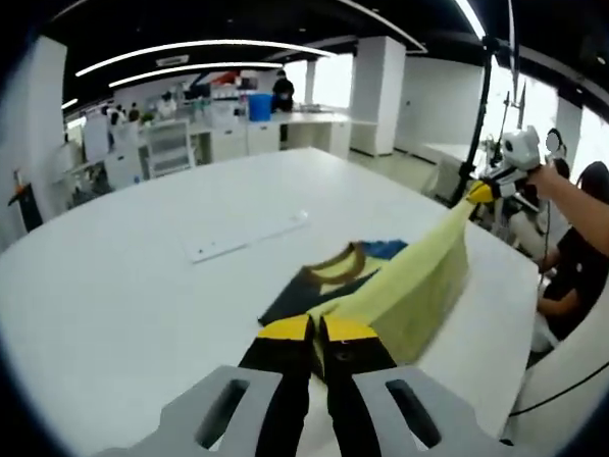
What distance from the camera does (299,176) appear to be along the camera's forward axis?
22.08 inches

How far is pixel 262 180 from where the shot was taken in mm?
518

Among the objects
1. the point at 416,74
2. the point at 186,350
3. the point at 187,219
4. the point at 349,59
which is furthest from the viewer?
the point at 349,59

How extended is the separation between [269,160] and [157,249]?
436 millimetres

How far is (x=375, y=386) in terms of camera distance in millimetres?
53

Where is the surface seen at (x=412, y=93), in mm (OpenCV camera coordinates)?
(2262, -2883, 3522)

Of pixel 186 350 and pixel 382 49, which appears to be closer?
pixel 186 350

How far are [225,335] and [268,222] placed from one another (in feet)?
0.719

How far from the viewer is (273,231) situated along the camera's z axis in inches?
14.62

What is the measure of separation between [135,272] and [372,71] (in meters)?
4.355

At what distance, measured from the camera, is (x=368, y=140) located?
3.725 m

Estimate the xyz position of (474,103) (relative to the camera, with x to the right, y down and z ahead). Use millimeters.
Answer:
(3198, -2383, 2617)

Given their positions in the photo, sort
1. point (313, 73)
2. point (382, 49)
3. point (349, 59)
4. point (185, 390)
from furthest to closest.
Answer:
1. point (313, 73)
2. point (349, 59)
3. point (382, 49)
4. point (185, 390)

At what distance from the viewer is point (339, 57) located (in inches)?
155.58

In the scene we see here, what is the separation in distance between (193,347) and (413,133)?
16.227ft

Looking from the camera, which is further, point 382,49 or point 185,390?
point 382,49

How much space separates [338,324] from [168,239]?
1.086 feet

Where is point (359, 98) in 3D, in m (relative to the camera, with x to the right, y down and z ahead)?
(1.033, -2.507, 3.536)

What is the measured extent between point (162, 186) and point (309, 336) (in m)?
0.522

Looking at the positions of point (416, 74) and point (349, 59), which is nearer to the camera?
point (416, 74)

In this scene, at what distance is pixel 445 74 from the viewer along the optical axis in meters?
2.793

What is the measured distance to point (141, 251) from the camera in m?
0.282

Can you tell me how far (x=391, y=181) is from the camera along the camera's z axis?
2.108ft
